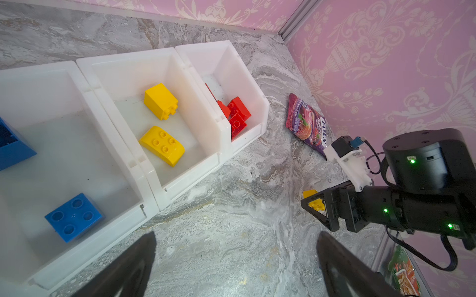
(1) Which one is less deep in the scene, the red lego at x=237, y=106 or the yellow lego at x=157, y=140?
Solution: yellow lego
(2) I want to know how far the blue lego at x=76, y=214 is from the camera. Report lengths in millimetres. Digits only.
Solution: 169
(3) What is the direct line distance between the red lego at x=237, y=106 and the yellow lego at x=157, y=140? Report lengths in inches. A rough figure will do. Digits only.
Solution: 6
